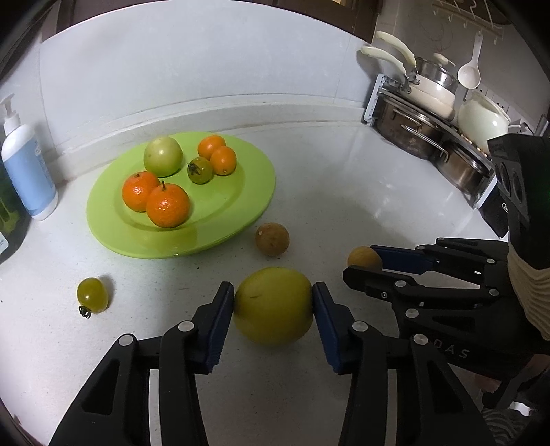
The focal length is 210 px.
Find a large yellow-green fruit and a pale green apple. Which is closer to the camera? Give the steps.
Large yellow-green fruit: pixel (273, 305), depth: about 10.2 cm
Pale green apple: pixel (163, 156), depth: about 20.6 cm
Compare the depths: 10.2 < 20.6
Closer to the camera: large yellow-green fruit
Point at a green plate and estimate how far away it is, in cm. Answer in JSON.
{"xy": [237, 213], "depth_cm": 19.1}
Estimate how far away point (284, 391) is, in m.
0.112
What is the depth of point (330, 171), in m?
0.294
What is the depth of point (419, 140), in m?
0.406
